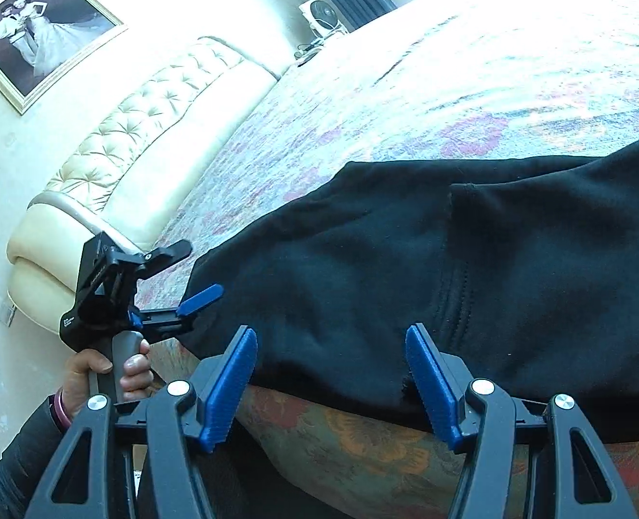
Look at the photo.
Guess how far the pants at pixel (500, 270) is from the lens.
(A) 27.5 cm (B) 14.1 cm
(B) 14.1 cm
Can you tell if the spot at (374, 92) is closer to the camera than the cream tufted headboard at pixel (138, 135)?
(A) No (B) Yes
(B) Yes
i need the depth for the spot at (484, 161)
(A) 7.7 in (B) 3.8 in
(A) 7.7 in
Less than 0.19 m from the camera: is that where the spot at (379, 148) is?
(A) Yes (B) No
(B) No
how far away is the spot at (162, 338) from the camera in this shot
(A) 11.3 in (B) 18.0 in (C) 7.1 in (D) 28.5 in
(A) 11.3 in
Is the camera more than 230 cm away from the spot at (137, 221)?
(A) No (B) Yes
(A) No
